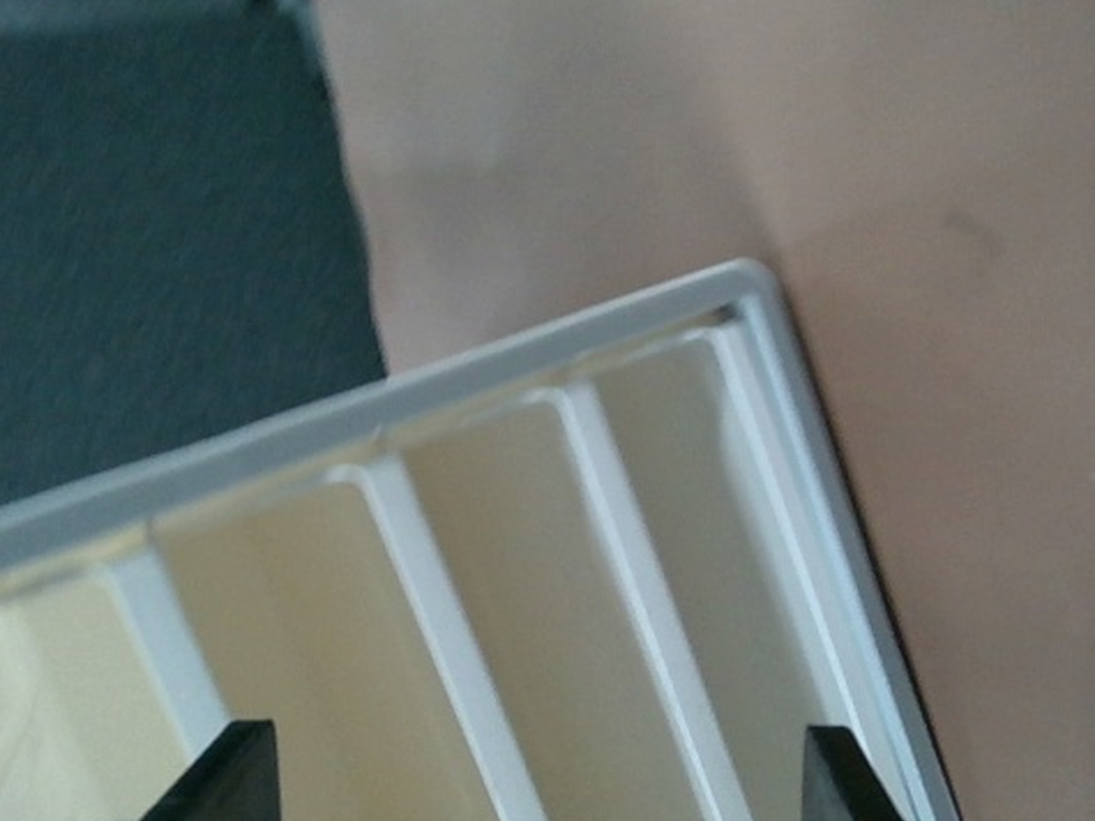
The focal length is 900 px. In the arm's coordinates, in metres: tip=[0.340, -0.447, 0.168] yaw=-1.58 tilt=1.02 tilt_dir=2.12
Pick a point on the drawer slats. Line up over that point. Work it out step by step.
Drawer slats: at (476, 635)
Spot straight below the gripper: (1058, 452)
Offset right in the picture: about -0.090 m
Offset up in the picture: about -0.056 m
Picture right, in the arm's axes = (cos(yaw), sin(yaw)) = (cos(-1.58), sin(-1.58)) = (-0.009, -1.000)
Picture up, in the arm's axes = (-sin(yaw), cos(yaw)) = (1.000, -0.009)
Move = offset right * picture right + offset up * picture up = -0.090 * (-0.009, -1.000) + (-0.056) * (1.000, -0.009) = (-0.055, 0.091) m
Goal = tip + move = (0.340, -0.447) + (-0.055, 0.091) = (0.285, -0.356) m
Length of the move = sqrt((-0.055)^2 + 0.091^2) = 0.106 m
Lined up already (within 0.02 m)? 0.106 >= 0.02, so no
